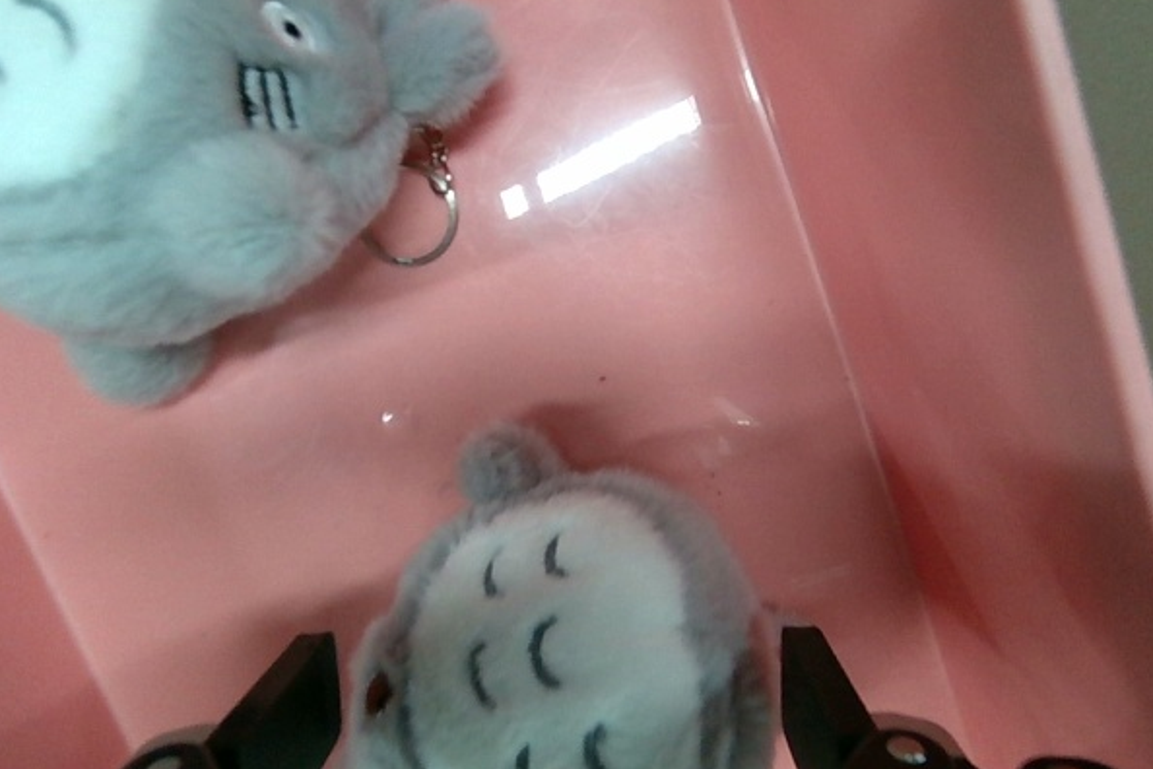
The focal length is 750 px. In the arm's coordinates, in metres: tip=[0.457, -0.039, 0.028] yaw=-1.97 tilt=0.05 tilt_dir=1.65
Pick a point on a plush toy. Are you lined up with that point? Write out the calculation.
Plush toy: pixel (563, 672)
Spot straight below the gripper: (560, 643)
Gap right in the image ~ 0.004 m
Gap up in the image ~ 0.009 m (measured parallel to the ground, though from here the point appears below the landing spot)
Image right, in the arm's axes = (cos(yaw), sin(yaw)) = (cos(-1.97), sin(-1.97)) = (-0.389, -0.921)
Image up, in the arm's axes = (-sin(yaw), cos(yaw)) = (0.921, -0.389)
Move = gap right * image right + gap up * image up = 0.004 * (-0.389, -0.921) + 0.009 * (0.921, -0.389) = (0.007, -0.007) m
Goal = tip + move = (0.457, -0.039) + (0.007, -0.007) = (0.464, -0.046) m
Length of the move = sqrt(0.007**2 + (-0.007)**2) = 0.010 m
Lined up (within 0.02 m)? 0.010 < 0.02, so yes
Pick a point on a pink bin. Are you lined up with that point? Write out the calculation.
Pink bin: pixel (785, 259)
Spot straight below the gripper: (560, 643)
Gap right in the image ~ 0.052 m
Gap up in the image ~ 0.082 m
Image right, in the arm's axes = (cos(yaw), sin(yaw)) = (cos(-1.97), sin(-1.97)) = (-0.389, -0.921)
Image up, in the arm's axes = (-sin(yaw), cos(yaw)) = (0.921, -0.389)
Move = gap right * image right + gap up * image up = 0.052 * (-0.389, -0.921) + 0.082 * (0.921, -0.389) = (0.055, -0.080) m
Goal = tip + move = (0.457, -0.039) + (0.055, -0.080) = (0.512, -0.119) m
Length of the move = sqrt(0.055**2 + (-0.080)**2) = 0.097 m
Lined up (within 0.02 m)? 0.097 >= 0.02, so no
